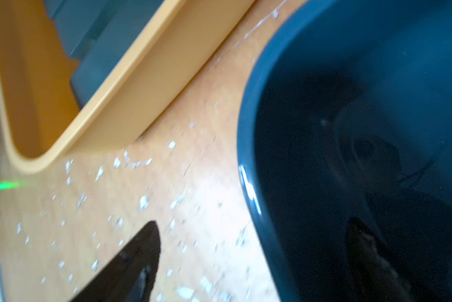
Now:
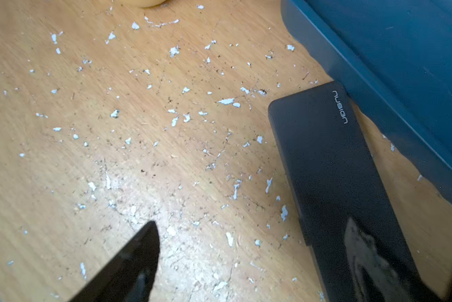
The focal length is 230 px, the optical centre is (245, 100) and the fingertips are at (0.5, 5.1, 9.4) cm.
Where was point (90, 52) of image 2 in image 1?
[85, 188]
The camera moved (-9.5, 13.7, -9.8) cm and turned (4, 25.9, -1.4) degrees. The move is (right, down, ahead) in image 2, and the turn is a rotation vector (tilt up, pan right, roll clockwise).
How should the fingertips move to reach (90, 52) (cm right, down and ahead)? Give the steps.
Match in image 1: (85, 188)
Lens distortion: small
Without the rotation = (85, 188) rotated by (-4, -25.9, 1.4) degrees = (-188, 269)
Disparity in x = -188 - 90 = -278 px
Pixels from centre = -188 - 245 = -433 px
Depth = (focal length × move right - pixels from centre × move ahead) / disparity = (230 × (-9.5) - (-433) × (-9.8)) / (-278) = (-2185 - 4243.4) / (-278) = -6428.4 / (-278) = 23.1 cm
Right of the camera ≈ -15.6 cm
Down from the camera ≈ -4.5 cm
From the fingertips = (right, down, depth) - fingertips = (-15.6, -4.5, 23.1) - (0.5, 5.1, 9.4) = (-16.1, -9.6, 13.7) cm
Between the fingers? no
